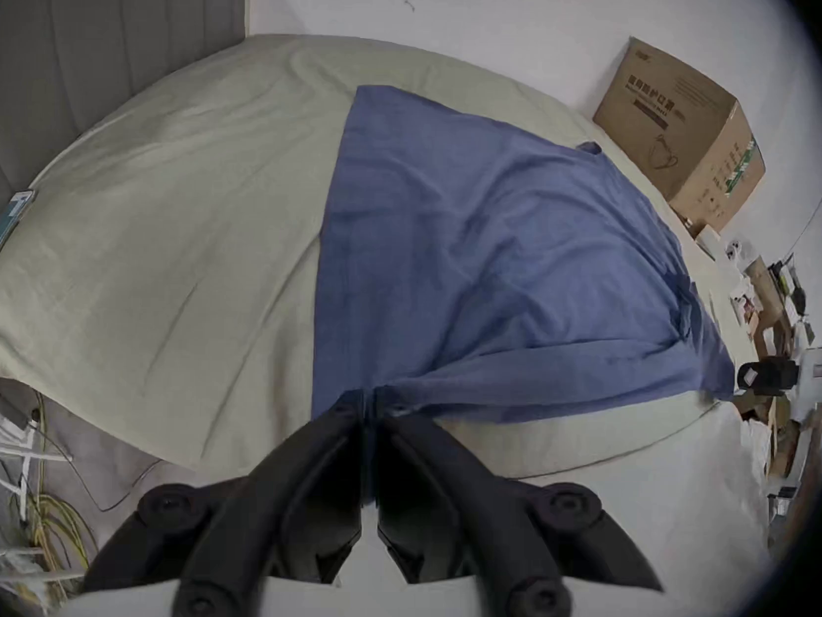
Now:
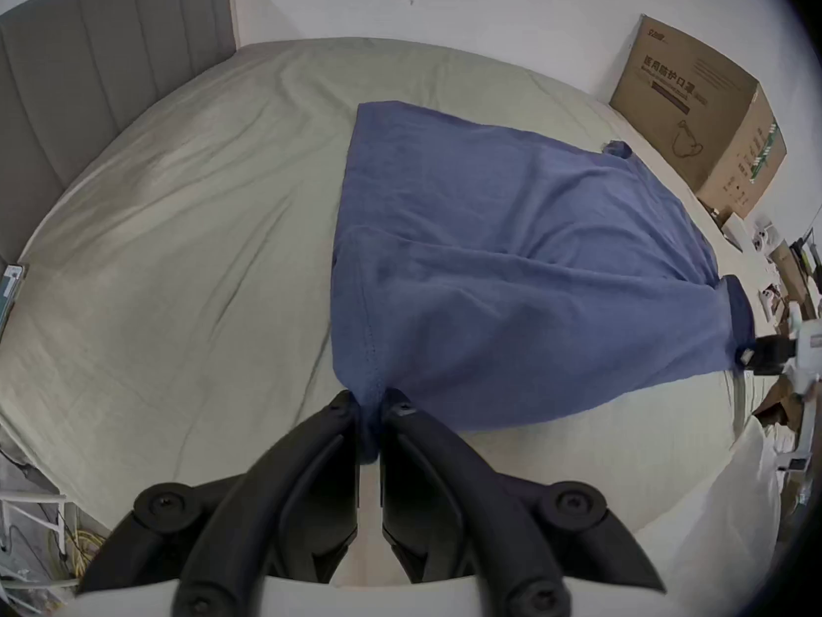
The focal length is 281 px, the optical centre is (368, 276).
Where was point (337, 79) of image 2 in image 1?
[338, 67]
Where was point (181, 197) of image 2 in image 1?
[198, 138]
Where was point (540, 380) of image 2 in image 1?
[502, 283]
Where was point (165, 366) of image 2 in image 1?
[173, 251]
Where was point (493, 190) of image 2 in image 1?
[466, 155]
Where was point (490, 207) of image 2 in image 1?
[462, 166]
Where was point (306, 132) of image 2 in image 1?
[311, 101]
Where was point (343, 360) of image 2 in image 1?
[333, 246]
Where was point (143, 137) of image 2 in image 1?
[158, 97]
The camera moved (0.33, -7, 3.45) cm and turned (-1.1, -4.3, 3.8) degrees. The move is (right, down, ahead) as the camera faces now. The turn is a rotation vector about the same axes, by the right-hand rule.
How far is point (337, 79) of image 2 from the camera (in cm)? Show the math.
In image 1: (338, 67)
Lens distortion: too large to triangulate
Estimated depth ≈ 41.5 cm
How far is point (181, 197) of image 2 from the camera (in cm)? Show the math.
In image 1: (198, 138)
Lens distortion: too large to triangulate
Estimated depth ≈ 23.1 cm
